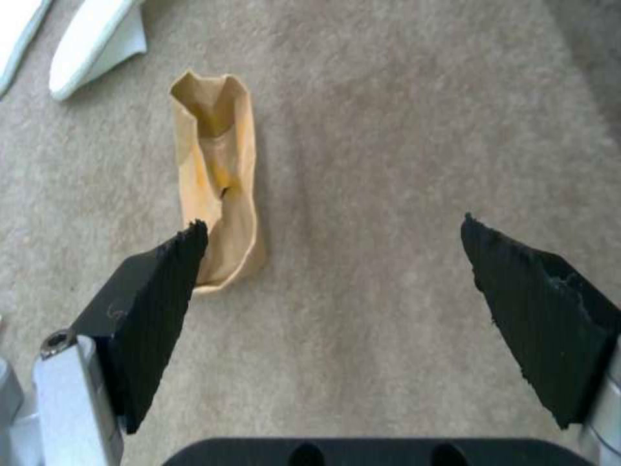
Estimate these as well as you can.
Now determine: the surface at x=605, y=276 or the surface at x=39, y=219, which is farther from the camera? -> the surface at x=39, y=219
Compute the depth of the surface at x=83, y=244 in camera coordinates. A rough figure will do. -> 36 cm
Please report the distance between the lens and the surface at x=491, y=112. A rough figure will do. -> 36 cm
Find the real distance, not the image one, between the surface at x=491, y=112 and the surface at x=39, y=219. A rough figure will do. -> 54 cm
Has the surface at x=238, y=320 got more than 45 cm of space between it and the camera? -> no
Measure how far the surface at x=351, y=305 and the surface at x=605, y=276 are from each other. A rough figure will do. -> 25 cm
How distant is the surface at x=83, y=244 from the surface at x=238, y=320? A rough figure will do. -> 20 cm
